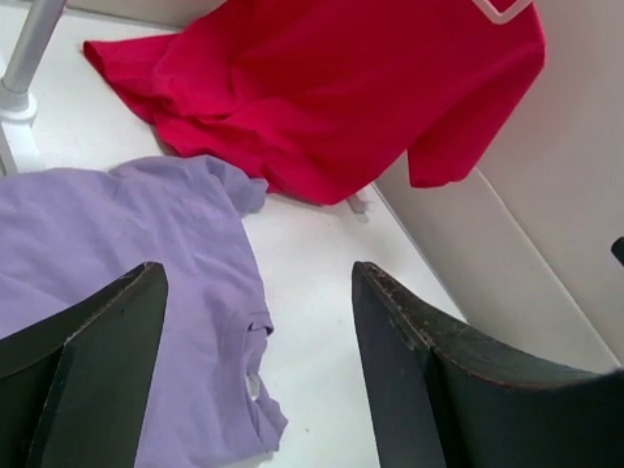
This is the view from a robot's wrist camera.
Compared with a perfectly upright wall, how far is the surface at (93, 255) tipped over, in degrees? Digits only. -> 64
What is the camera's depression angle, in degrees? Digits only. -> 36
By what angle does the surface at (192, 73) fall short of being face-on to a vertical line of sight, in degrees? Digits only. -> 10
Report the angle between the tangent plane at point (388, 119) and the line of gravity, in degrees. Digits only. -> 9
